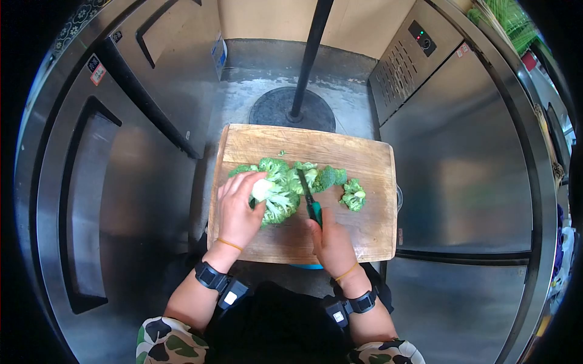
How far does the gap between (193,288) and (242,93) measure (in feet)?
3.066

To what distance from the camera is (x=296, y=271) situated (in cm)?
76.8

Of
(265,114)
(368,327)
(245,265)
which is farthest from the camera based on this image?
(265,114)

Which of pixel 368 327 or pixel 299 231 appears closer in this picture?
pixel 368 327

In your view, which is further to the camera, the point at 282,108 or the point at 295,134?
the point at 282,108

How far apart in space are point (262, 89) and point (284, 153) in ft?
2.146

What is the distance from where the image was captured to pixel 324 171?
0.403m

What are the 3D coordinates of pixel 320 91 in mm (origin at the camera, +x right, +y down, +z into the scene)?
(120, -540, 956)

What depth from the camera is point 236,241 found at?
268mm

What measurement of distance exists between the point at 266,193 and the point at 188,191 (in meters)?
0.397

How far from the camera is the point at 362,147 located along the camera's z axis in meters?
0.494

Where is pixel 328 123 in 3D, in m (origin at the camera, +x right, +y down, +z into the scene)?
(0.144, -0.305, 0.865)

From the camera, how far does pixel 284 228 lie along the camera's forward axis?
42.3cm

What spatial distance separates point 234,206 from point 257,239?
0.171 metres

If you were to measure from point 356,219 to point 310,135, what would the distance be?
245mm

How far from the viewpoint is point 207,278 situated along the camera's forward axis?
0.786ft

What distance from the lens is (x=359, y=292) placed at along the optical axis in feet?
0.839

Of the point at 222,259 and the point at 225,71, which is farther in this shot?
the point at 225,71

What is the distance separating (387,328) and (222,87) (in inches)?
46.29

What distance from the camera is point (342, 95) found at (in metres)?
0.993

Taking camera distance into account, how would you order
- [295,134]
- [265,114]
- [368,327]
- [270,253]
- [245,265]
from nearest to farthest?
1. [368,327]
2. [270,253]
3. [295,134]
4. [245,265]
5. [265,114]

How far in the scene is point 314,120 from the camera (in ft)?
2.754

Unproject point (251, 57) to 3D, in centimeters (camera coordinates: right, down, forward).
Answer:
(-25.2, -68.0, 79.4)
